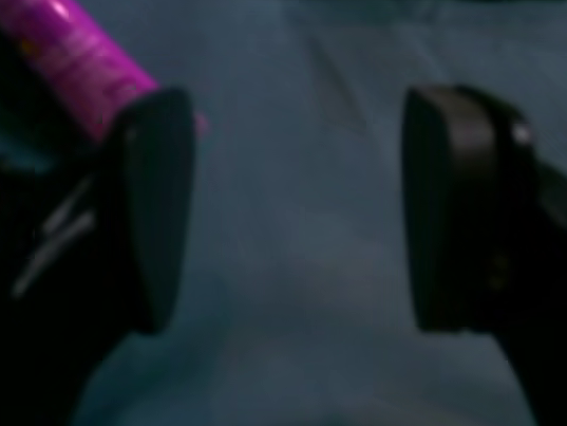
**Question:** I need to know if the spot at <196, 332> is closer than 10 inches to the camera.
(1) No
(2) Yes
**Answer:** (2)

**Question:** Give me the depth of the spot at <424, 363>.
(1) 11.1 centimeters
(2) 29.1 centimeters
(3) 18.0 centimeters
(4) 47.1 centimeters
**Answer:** (3)

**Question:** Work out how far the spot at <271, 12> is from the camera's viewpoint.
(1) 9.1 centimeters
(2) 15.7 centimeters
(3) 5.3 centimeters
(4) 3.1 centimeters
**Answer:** (2)

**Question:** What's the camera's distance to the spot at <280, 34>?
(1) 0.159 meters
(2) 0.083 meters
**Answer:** (1)

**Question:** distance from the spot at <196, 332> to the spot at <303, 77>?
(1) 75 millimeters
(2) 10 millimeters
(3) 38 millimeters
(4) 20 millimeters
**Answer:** (1)

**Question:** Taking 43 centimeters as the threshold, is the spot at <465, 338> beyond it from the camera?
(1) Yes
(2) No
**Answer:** (2)

